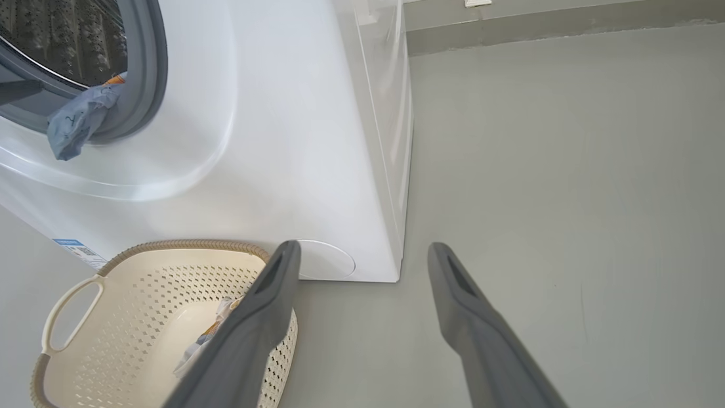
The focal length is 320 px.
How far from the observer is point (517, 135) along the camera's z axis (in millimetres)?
625

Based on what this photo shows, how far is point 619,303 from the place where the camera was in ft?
1.301

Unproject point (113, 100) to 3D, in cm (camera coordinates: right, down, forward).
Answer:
(-23.8, -9.9, 29.5)

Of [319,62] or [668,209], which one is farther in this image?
[668,209]

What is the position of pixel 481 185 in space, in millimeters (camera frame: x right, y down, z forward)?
(208, -32, 562)

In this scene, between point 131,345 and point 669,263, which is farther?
point 131,345

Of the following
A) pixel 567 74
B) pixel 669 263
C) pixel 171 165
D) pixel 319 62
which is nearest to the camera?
pixel 319 62

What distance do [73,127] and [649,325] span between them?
0.667 metres

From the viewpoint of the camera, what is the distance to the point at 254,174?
31.7 centimetres

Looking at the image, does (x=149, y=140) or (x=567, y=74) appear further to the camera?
(x=567, y=74)

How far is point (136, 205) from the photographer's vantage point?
39.5 cm

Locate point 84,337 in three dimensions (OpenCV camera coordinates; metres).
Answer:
(-0.372, 0.179, 0.413)

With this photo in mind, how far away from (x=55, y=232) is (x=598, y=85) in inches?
41.41

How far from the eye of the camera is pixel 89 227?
464mm

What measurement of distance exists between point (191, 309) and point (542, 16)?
1.012 m

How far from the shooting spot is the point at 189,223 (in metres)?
0.411

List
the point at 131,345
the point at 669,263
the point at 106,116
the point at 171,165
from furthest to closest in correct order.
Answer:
the point at 131,345
the point at 669,263
the point at 171,165
the point at 106,116

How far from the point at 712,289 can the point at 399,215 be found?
391mm

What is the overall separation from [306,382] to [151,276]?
0.286 metres

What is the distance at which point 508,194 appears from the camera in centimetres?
53.9

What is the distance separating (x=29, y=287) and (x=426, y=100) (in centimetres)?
98.0

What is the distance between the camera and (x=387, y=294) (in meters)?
0.469

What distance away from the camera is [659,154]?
524 millimetres
